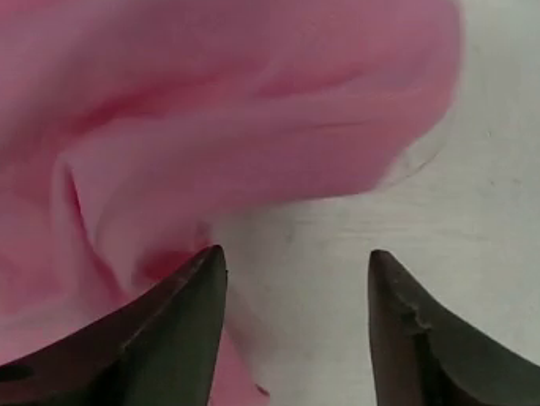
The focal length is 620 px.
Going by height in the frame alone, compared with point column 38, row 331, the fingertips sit higher.
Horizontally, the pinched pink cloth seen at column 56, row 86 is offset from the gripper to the left.
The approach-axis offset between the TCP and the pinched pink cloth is 4.3 centimeters.
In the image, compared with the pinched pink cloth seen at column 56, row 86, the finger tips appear lower.
